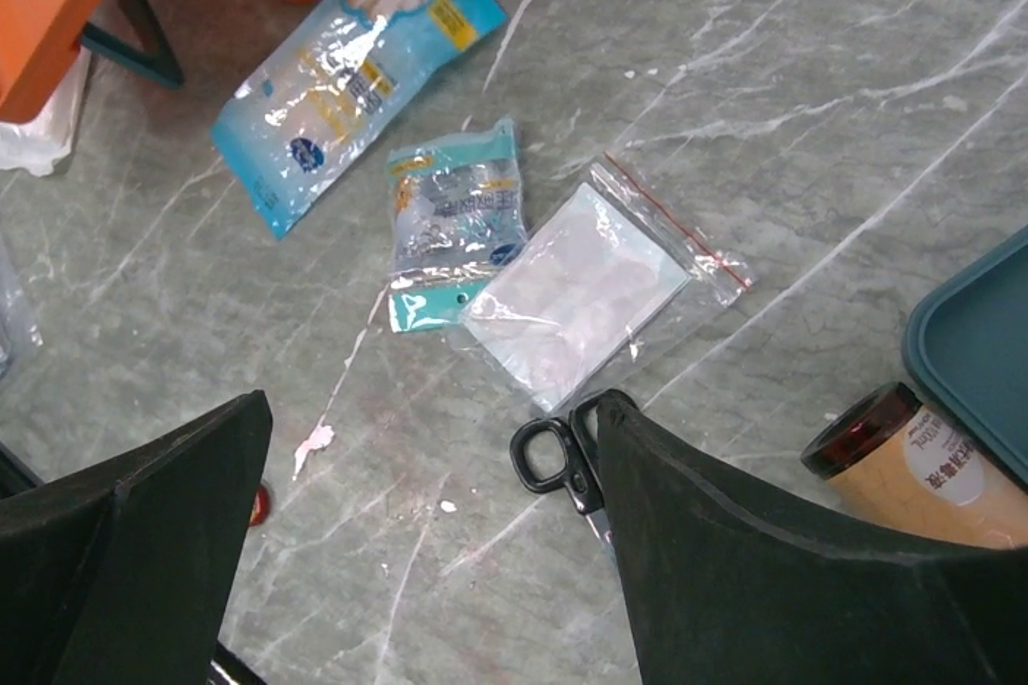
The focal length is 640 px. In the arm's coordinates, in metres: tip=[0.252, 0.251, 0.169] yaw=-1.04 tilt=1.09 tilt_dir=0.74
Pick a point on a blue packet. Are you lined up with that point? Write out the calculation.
Blue packet: pixel (378, 37)
Spot straight below the gripper: (571, 427)
Gap right in the image ≈ -0.097 m
Gap up in the image ≈ 0.214 m
Image right, in the arm's axes = (cos(yaw), sin(yaw)) = (cos(-1.04), sin(-1.04)) = (0.506, -0.862)
Image up, in the arm's axes = (-sin(yaw), cos(yaw)) = (0.862, 0.506)
Move = gap right × image right + gap up × image up = -0.097 × (0.506, -0.862) + 0.214 × (0.862, 0.506) = (0.135, 0.192) m
Target = tip + move = (0.252, 0.251) + (0.135, 0.192) = (0.387, 0.443) m
Length of the move = √(0.135² + 0.192²) = 0.235 m
Lined up (within 0.02 m)? 0.235 ≥ 0.02, so no
